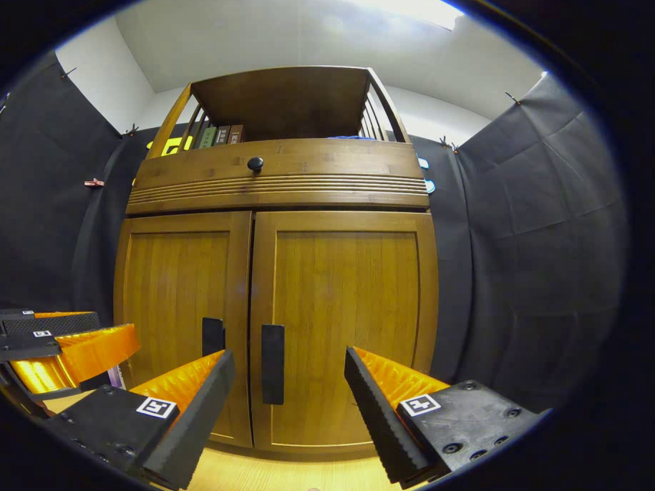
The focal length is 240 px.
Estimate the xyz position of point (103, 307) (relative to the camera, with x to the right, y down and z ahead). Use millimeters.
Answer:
(-904, 299, 568)

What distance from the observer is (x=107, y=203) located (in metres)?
0.646

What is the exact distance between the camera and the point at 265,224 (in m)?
0.318

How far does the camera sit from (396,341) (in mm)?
288

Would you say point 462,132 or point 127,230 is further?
point 462,132

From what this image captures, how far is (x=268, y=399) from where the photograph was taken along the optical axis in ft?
0.770

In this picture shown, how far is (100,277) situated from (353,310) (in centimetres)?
100.0

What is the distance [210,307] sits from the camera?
288 millimetres

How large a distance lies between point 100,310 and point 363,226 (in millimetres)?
1046

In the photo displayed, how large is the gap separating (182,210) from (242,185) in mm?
114

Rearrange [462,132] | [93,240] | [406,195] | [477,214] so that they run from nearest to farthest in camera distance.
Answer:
[406,195], [93,240], [477,214], [462,132]

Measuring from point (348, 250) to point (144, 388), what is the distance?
28.6cm

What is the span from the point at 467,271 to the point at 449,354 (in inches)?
17.34

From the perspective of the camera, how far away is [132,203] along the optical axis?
1.022ft

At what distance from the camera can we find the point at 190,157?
13.70 inches

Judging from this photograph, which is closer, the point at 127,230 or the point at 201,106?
the point at 127,230

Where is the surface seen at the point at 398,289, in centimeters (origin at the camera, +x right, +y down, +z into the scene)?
(10.1, 6.8, 30.5)

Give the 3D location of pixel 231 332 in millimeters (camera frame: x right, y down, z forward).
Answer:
(-131, 141, 282)

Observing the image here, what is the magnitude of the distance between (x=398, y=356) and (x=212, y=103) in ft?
3.092

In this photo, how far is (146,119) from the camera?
52.02 inches

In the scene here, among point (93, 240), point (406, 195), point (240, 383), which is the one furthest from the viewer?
point (93, 240)

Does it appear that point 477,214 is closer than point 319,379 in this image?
No

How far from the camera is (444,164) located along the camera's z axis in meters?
1.086
